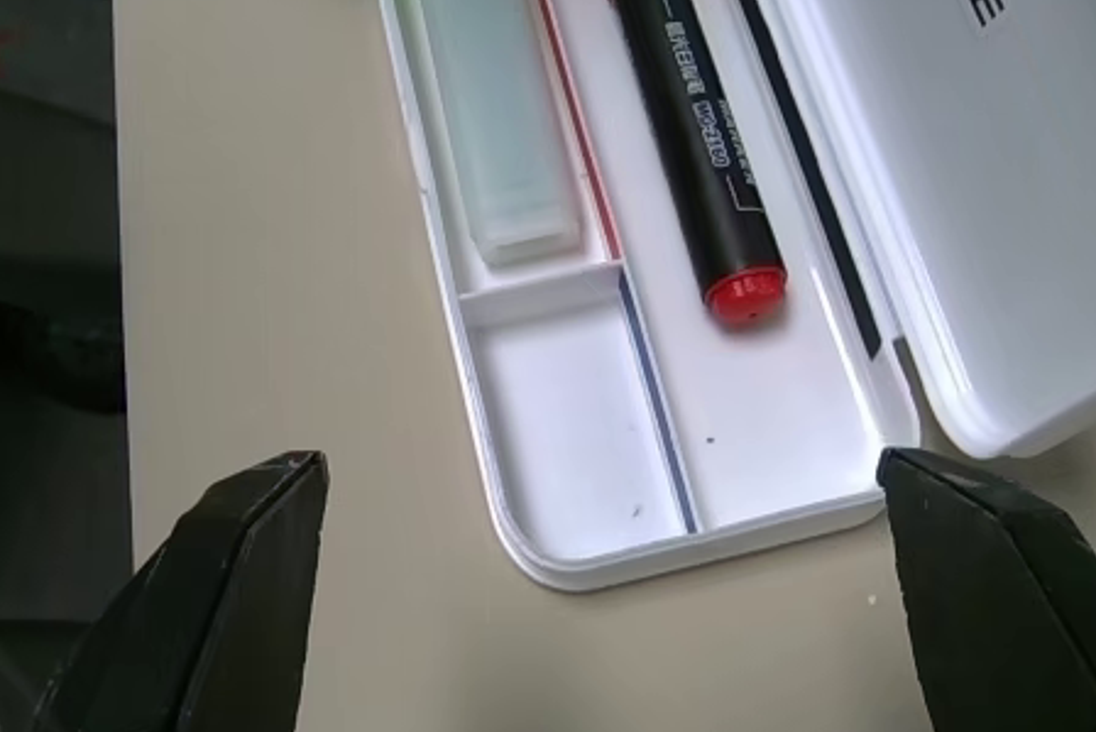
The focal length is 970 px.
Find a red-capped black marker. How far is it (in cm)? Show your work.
Location: (730, 241)
Edge pixels: (646, 104), (718, 80)
Apparent span = √((718 − 646)² + (104 − 80)²) = 76 px
Real span ≈ 1.7 cm
Depth = focal length × real span ÷ apparent span = 970 × 1.7 ÷ 76 = 21.7 cm
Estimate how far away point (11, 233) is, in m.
0.394
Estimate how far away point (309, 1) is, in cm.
24.6
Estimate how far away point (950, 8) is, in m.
0.177
